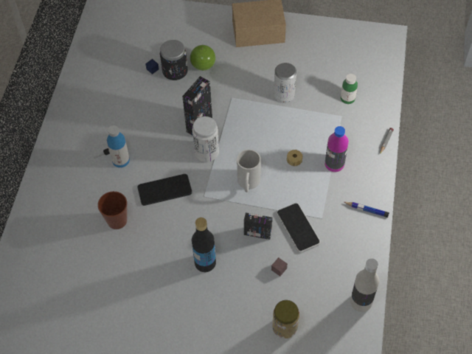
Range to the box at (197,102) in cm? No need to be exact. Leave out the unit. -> 238
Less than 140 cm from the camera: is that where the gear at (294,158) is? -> Nope
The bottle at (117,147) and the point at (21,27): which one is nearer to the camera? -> bottle at (117,147)
